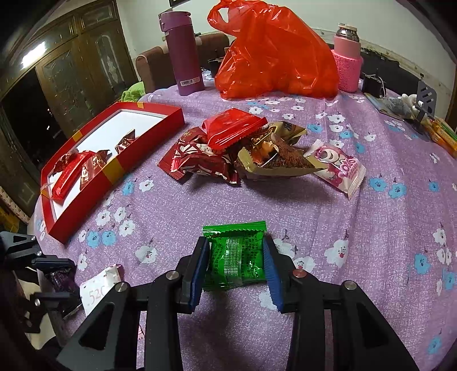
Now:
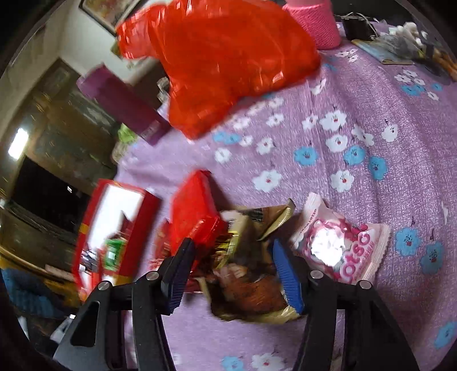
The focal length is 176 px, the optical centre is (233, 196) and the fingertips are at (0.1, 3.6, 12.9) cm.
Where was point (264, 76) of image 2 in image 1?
[300, 82]
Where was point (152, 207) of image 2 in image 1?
[174, 126]
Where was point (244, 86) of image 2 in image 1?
[282, 83]
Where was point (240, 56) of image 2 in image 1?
[290, 63]
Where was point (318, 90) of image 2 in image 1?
[331, 104]
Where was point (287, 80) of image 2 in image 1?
[312, 92]
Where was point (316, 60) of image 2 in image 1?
[335, 92]
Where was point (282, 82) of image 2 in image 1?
[309, 91]
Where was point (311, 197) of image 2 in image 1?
[317, 141]
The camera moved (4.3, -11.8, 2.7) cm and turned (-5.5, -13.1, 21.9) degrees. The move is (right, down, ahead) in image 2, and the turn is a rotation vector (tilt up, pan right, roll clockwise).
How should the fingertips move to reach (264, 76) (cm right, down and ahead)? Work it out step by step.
In image 1: (300, 82)
Lens distortion: too large to triangulate
Estimated depth ≈ 18.3 cm
Right of the camera ≈ 4.0 cm
Down from the camera ≈ -15.3 cm
From the fingertips = (right, down, depth) − fingertips = (4.0, -15.3, 18.3) − (0.1, 3.6, 12.9) = (3.9, -18.9, 5.4) cm
Between the fingers? no
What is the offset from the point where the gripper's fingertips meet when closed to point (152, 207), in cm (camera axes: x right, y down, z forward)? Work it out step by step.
In image 1: (174, 126)
Lens distortion: too large to triangulate
Estimated depth ≈ 22.3 cm
Right of the camera ≈ -11.0 cm
Down from the camera ≈ 1.4 cm
From the fingertips = (right, down, depth) − fingertips = (-11.0, 1.4, 22.3) − (0.1, 3.6, 12.9) = (-11.1, -2.2, 9.4) cm
Between the fingers? no
